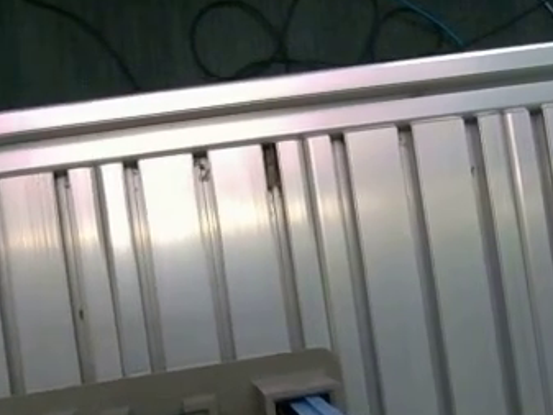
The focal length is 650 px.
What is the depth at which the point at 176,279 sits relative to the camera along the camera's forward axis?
366mm

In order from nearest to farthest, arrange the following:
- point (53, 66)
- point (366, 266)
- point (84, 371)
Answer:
point (84, 371), point (366, 266), point (53, 66)

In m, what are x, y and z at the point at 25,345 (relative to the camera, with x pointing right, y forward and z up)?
(-0.141, 0.350, -0.077)

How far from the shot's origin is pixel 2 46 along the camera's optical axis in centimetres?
120.7

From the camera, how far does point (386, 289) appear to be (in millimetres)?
380

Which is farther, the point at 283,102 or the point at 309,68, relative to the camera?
the point at 309,68

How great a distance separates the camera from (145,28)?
124.5 cm

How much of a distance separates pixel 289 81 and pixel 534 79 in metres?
0.15

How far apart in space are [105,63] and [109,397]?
0.98 meters

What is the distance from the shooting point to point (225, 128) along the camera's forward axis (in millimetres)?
381

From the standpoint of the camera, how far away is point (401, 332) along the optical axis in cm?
37.8

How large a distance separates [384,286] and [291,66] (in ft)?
3.09

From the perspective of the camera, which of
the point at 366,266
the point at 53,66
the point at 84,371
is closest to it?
the point at 84,371

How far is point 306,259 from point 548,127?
16.5 centimetres

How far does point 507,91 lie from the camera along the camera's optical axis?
1.326 feet

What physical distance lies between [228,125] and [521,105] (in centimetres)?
17.3

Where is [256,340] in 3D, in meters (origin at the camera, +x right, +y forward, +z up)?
(-0.011, 0.366, -0.076)

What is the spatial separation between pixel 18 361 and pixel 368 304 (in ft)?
0.67

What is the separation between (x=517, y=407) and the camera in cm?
38.0

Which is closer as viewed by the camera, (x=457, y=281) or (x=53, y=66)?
(x=457, y=281)

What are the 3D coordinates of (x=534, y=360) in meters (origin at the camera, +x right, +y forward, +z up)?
(0.150, 0.386, -0.090)

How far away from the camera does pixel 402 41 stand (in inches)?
51.44

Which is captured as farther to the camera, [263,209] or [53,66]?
[53,66]
